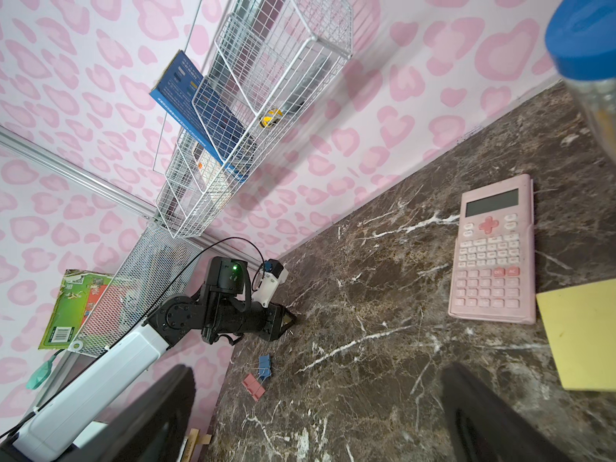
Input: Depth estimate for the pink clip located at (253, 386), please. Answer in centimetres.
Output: It's about 57.3 cm away.
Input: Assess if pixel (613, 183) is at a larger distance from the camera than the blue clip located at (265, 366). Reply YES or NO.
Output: NO
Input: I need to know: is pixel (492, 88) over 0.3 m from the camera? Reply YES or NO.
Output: YES
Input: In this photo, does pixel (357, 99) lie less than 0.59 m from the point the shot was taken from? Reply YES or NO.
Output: YES
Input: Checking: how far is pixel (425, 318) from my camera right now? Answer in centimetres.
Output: Somewhere near 33.7 cm.
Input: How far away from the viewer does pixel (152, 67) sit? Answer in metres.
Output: 0.504 m or so.
